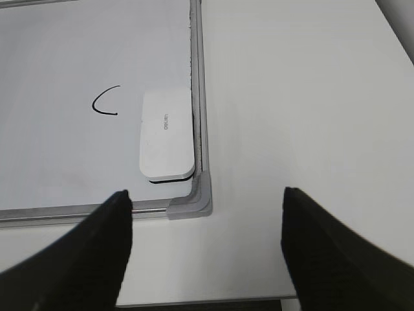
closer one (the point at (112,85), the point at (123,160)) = the point at (123,160)
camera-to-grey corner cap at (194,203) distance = 13.3 inches
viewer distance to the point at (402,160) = 14.3 inches
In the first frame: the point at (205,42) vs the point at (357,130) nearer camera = the point at (357,130)
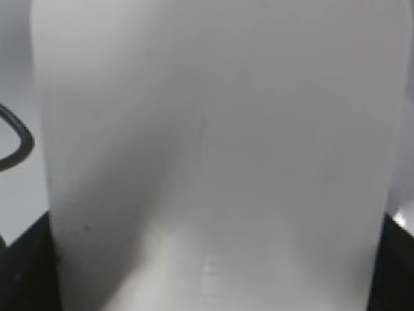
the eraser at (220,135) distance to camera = 3.7 inches
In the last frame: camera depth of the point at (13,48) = 4.9 inches
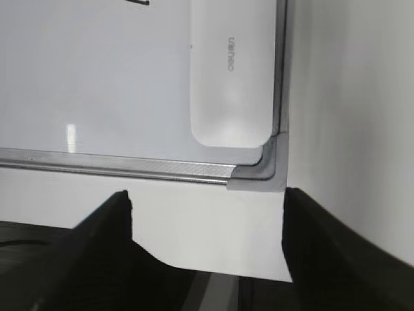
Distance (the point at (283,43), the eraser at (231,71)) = 2.1 inches
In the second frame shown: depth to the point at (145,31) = 3.4 inches
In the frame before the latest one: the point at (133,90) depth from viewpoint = 3.6 inches
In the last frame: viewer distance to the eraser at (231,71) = 9.0 inches
